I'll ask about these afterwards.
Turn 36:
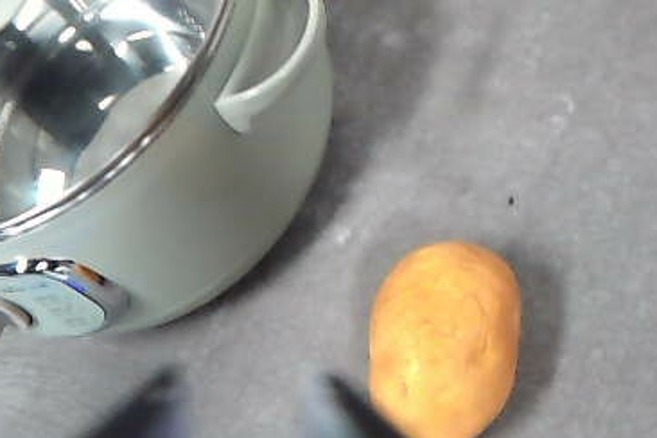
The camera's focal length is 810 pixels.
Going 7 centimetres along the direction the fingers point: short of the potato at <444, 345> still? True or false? true
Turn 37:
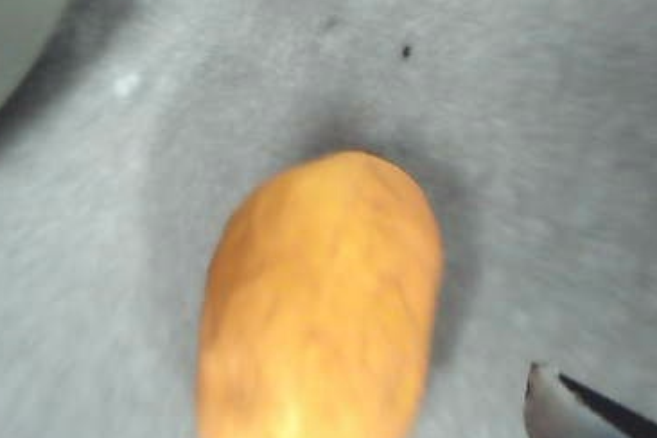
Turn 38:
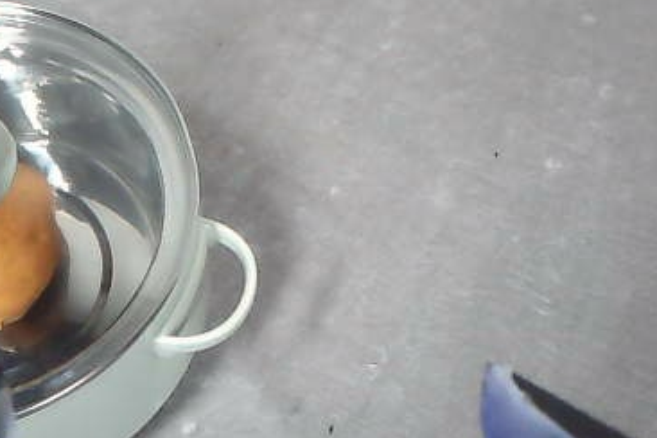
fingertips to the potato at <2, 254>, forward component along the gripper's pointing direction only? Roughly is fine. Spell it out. twenty-seven centimetres
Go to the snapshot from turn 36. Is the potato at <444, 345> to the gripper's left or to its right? right
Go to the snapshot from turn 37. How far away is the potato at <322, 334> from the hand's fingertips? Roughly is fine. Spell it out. five centimetres
